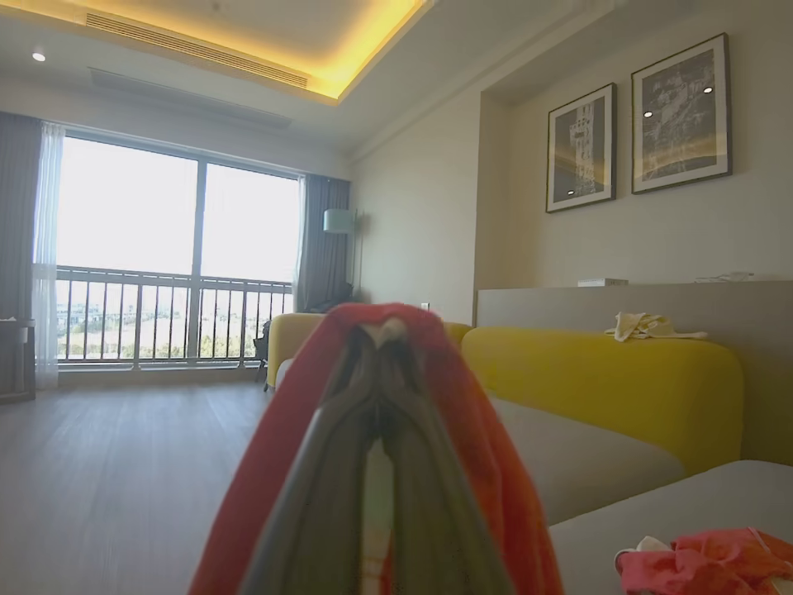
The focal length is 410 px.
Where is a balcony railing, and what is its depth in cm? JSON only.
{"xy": [139, 319], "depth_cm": 315.2}
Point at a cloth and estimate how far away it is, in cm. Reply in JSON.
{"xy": [642, 325], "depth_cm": 139.1}
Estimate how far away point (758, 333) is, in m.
1.249
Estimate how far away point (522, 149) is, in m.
2.566
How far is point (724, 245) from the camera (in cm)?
161.5
